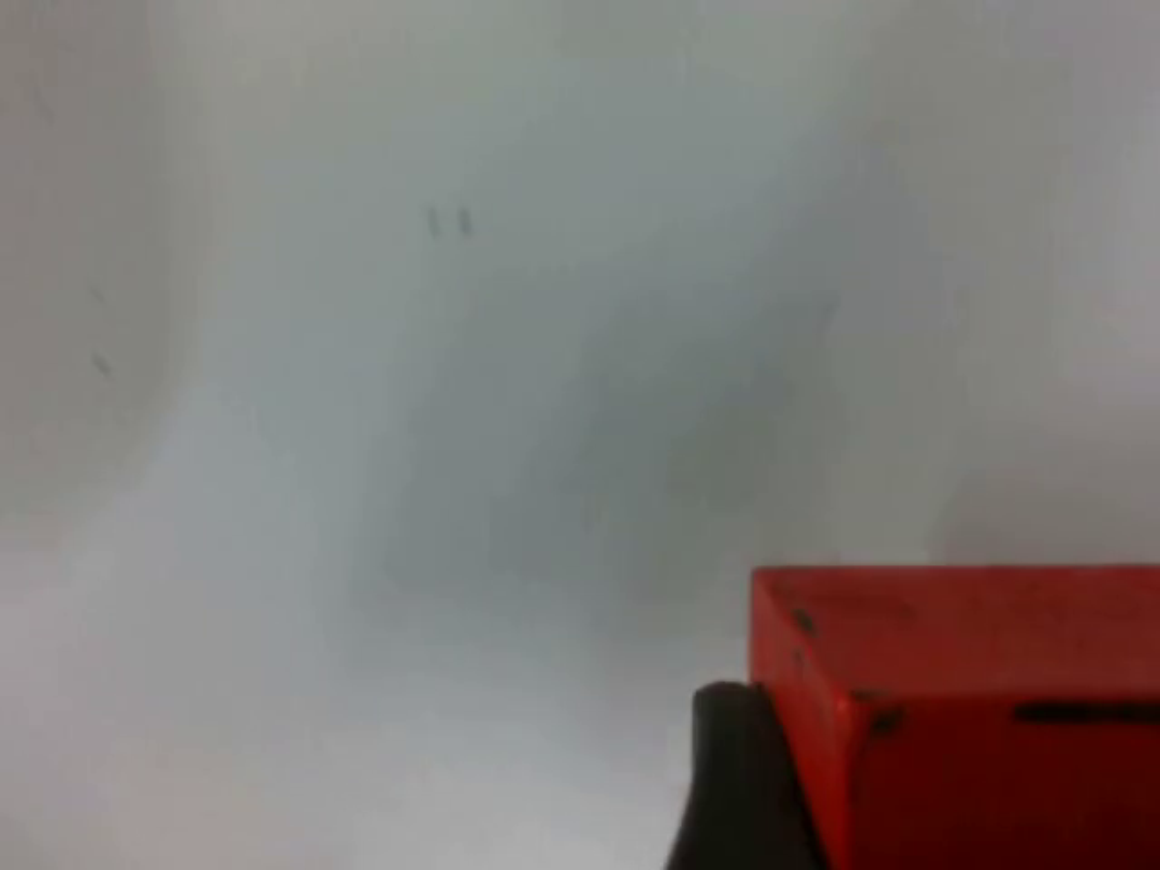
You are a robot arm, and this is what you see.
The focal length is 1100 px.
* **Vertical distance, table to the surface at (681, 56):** 0.000m.
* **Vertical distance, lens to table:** 0.165m.
